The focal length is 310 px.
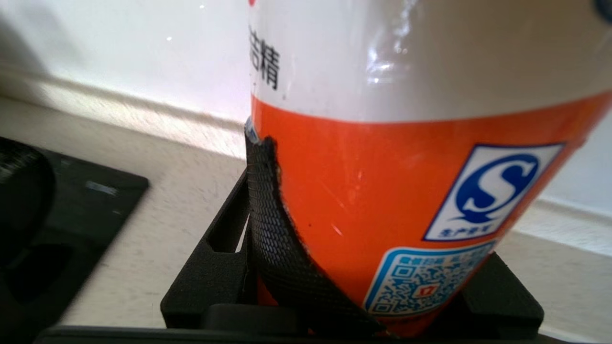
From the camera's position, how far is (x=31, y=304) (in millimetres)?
241

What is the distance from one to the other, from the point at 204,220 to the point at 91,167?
14.0 centimetres

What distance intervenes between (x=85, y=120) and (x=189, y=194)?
0.576 ft

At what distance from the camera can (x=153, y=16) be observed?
25.4 centimetres

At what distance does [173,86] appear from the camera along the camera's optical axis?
31.2 centimetres

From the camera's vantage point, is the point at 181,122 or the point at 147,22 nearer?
the point at 147,22

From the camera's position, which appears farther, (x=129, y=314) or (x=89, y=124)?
(x=89, y=124)

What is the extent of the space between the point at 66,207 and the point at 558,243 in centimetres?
49.1

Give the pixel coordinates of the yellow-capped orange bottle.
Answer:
(382, 181)

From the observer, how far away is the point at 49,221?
284 millimetres

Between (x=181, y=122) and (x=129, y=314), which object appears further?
(x=181, y=122)

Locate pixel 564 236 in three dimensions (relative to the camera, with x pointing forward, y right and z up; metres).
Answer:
(0.312, 0.262, -0.062)

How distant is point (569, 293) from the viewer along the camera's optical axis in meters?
0.28

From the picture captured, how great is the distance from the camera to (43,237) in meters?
0.27

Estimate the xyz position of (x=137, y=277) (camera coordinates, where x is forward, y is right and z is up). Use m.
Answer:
(0.261, -0.144, -0.087)

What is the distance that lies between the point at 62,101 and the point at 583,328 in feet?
1.90

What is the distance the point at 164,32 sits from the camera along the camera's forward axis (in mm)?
264

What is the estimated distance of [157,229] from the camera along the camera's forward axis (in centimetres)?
29.0
